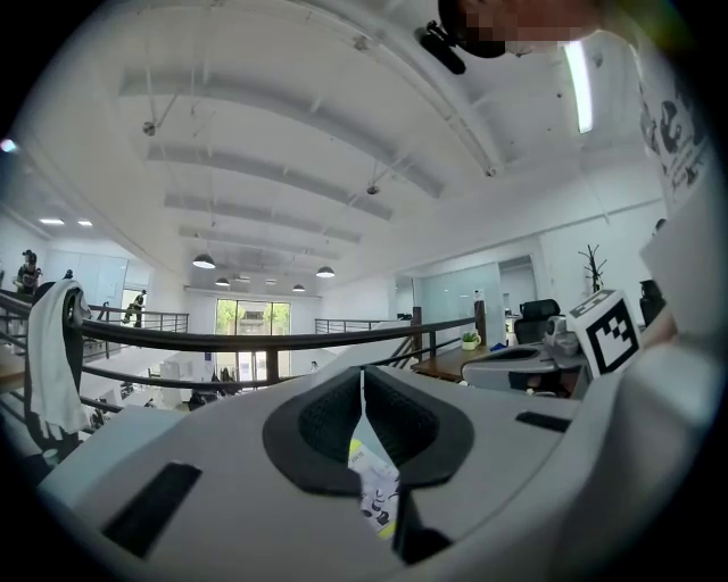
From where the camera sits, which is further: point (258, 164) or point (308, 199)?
point (308, 199)

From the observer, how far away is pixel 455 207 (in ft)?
11.034

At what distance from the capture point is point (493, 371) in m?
0.155

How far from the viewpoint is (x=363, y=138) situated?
2.296m

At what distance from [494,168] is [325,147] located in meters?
3.090

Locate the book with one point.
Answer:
(374, 487)

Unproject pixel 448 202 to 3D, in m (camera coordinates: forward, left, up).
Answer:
(3.479, -1.988, 1.941)

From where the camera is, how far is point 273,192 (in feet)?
11.595

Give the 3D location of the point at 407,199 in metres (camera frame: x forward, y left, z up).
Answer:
(4.058, -1.164, 2.256)

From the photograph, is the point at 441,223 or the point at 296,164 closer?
the point at 296,164

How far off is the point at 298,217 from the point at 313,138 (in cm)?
261.0

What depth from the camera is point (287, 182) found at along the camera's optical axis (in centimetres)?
311.2

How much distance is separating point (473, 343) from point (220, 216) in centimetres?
612.6

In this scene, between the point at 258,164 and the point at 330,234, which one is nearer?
the point at 258,164

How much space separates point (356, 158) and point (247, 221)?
138.26 inches

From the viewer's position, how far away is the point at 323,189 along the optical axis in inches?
141.28

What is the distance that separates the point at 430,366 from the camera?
47.59 inches

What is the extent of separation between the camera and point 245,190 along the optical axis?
128.85 inches
